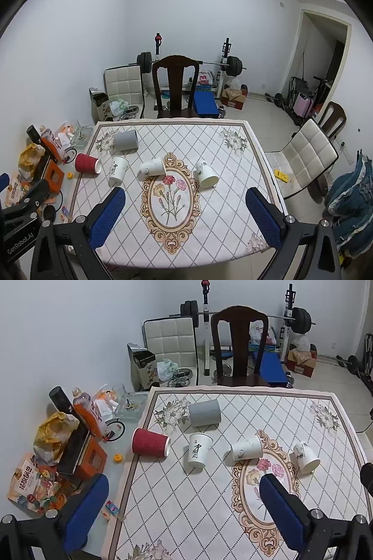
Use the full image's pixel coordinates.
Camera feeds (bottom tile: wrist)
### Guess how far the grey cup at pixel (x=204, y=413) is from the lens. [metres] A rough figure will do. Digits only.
0.59

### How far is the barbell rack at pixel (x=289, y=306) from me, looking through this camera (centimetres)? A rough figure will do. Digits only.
152

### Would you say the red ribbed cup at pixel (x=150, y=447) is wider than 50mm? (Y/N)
Y

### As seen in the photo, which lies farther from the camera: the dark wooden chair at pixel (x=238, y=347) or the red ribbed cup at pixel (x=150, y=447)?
dark wooden chair

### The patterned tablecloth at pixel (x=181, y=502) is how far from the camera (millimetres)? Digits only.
472

